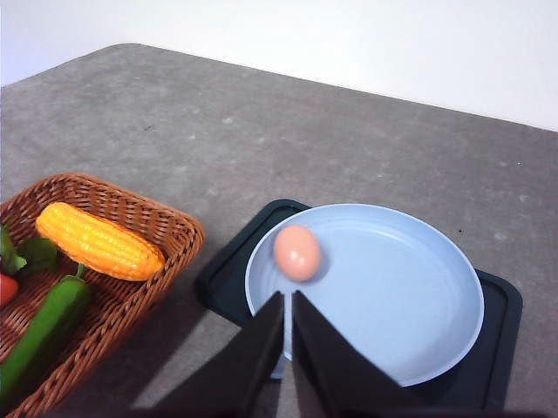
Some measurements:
<question>The egg at (x=297, y=254) width?
A: 2.0 centimeters
B: 9.1 centimeters
C: 4.2 centimeters</question>
<answer>C</answer>
<question>depth from camera for the egg at (x=297, y=254)
A: 23.7 centimeters
B: 34.8 centimeters</question>
<answer>B</answer>
<question>Distance between the black tray at (x=475, y=383) and the egg at (x=297, y=254) please
A: 7.8 centimeters
B: 16.8 centimeters</question>
<answer>B</answer>
